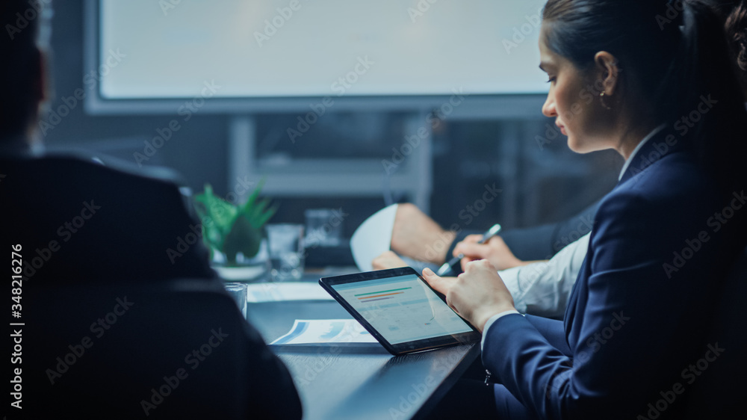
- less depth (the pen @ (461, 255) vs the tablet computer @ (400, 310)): tablet computer
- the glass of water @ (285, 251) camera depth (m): 1.6
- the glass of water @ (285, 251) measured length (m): 0.1
